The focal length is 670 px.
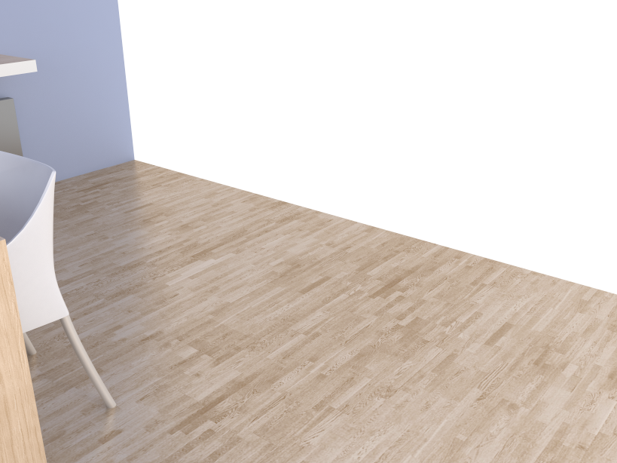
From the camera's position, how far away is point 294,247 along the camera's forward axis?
3.25 meters

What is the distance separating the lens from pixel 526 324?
2.58 meters

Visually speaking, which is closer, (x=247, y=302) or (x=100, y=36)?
(x=247, y=302)

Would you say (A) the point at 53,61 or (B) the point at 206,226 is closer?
(B) the point at 206,226

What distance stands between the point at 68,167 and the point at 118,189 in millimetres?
459

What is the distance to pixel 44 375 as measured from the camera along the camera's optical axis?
2.28 meters

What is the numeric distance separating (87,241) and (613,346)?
2409 millimetres

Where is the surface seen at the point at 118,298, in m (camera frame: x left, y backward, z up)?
(0.80, -2.79, -0.28)

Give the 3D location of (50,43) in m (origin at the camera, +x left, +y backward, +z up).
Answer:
(1.56, -3.97, 1.14)

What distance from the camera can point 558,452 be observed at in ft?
6.34

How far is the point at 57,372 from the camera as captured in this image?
2.30 meters

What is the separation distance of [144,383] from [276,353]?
47 cm

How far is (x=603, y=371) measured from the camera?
230 cm

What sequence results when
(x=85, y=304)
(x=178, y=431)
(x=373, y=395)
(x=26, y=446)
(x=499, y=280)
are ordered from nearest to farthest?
(x=26, y=446) < (x=178, y=431) < (x=373, y=395) < (x=85, y=304) < (x=499, y=280)

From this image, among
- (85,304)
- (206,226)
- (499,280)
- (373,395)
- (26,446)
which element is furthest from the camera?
(206,226)

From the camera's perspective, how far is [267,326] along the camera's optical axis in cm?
258

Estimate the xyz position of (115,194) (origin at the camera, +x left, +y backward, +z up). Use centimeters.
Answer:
(117, -400, 23)

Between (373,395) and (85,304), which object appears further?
(85,304)

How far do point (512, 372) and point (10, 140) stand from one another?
305 centimetres

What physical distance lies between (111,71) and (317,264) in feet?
7.24

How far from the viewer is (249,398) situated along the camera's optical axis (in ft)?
7.10

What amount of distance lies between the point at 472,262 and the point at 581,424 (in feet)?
3.72

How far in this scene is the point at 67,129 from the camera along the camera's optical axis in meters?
4.20
